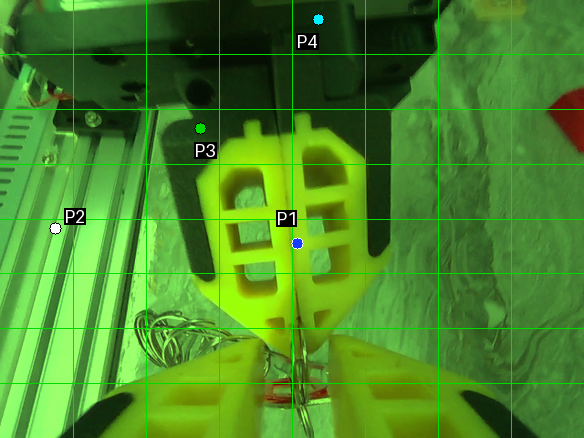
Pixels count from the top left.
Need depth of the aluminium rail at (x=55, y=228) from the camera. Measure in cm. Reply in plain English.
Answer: Along the camera's viewing axis, the aluminium rail at (x=55, y=228) is 28.4 cm out.
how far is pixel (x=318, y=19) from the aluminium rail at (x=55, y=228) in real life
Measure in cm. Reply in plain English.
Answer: The real-world distance between the aluminium rail at (x=55, y=228) and pixel (x=318, y=19) is approximately 29.1 cm.
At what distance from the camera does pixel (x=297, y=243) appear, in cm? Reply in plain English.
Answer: From the lens, pixel (x=297, y=243) is about 8.8 cm away.
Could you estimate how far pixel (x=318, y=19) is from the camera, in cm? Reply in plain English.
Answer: Pixel (x=318, y=19) has a depth from the camera of 7.6 cm.
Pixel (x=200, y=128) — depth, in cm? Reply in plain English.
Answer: Pixel (x=200, y=128) is at a depth of 8.0 cm.
